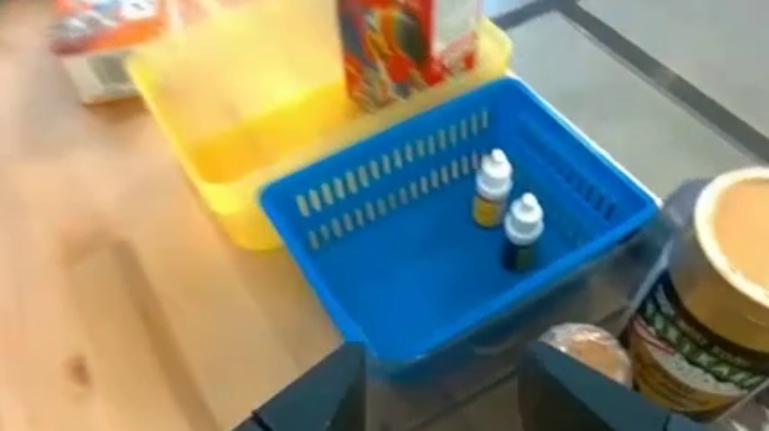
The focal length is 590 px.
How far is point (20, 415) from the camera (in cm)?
27.9
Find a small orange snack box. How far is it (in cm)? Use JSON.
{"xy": [108, 0], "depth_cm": 39.3}
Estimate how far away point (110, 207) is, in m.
0.348
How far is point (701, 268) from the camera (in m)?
0.184
